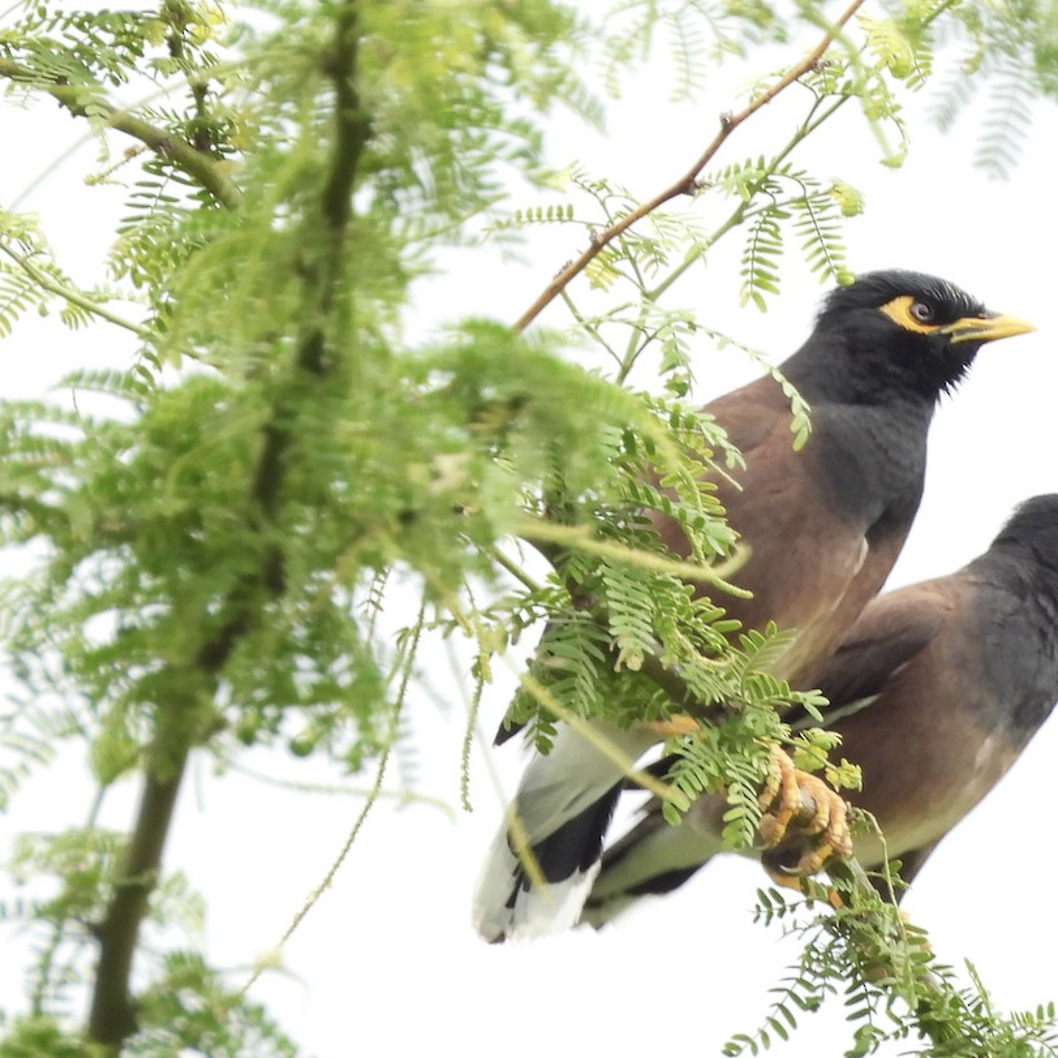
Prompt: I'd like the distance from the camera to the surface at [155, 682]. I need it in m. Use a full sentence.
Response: The z-distance from the camera to the surface at [155, 682] is 0.434 meters.

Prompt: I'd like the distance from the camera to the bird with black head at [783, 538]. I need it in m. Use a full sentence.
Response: The z-distance from the camera to the bird with black head at [783, 538] is 0.742 meters.

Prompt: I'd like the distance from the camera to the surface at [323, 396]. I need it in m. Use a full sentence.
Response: The z-distance from the camera to the surface at [323, 396] is 0.427 meters.

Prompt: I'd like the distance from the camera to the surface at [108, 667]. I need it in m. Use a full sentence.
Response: The z-distance from the camera to the surface at [108, 667] is 0.438 meters.

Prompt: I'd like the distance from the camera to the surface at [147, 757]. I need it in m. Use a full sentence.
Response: The z-distance from the camera to the surface at [147, 757] is 0.436 meters.

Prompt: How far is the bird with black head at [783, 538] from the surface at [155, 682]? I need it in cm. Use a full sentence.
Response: The distance from the bird with black head at [783, 538] to the surface at [155, 682] is 32.6 centimeters.

